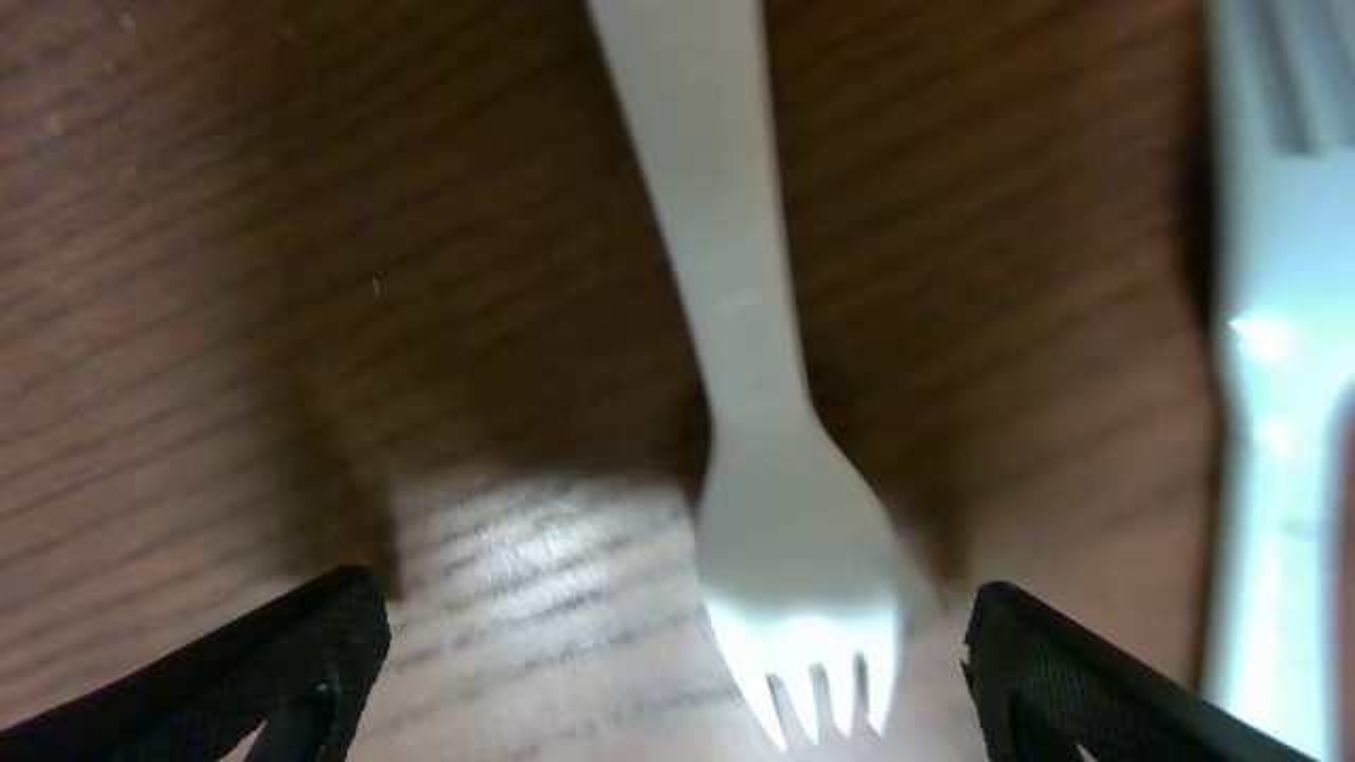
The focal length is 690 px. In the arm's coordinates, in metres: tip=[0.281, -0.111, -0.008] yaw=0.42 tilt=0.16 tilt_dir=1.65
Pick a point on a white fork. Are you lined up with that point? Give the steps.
White fork: pixel (773, 509)
Spot straight below the gripper: (668, 605)
Gap right in the image ~ 0.014 m
Gap up in the image ~ 0.017 m
Image right, in the arm's axes = (cos(yaw), sin(yaw)) = (cos(0.42), sin(0.42)) = (0.913, 0.408)
Image up, in the arm's axes = (-sin(yaw), cos(yaw)) = (-0.408, 0.913)
Move = gap right * image right + gap up * image up = 0.014 * (0.913, 0.408) + 0.017 * (-0.408, 0.913) = (0.006, 0.021) m
Target = tip + move = (0.281, -0.111) + (0.006, 0.021) = (0.287, -0.090) m
Distance to move = sqrt(0.006**2 + 0.021**2) = 0.022 m
Lined up (within 0.02 m)? 0.022 >= 0.02, so no
